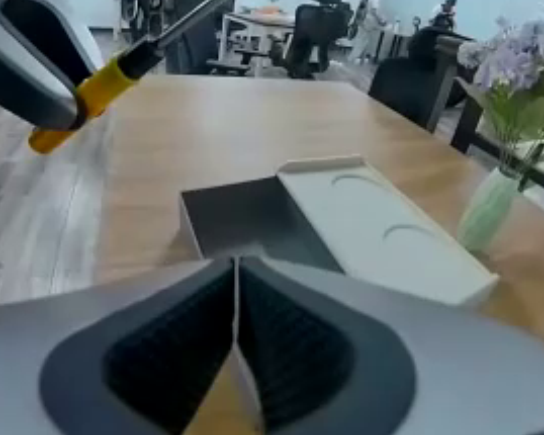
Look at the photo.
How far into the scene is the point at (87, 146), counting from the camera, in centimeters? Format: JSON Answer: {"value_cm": 172.3}
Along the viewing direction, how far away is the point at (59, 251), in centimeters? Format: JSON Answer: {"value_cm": 115.0}
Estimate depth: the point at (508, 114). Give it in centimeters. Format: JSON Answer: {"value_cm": 31.7}
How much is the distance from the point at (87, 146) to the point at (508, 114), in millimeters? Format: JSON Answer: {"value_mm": 2052}
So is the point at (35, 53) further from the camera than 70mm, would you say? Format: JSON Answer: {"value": true}
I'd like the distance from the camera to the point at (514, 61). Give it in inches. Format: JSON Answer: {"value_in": 10.9}
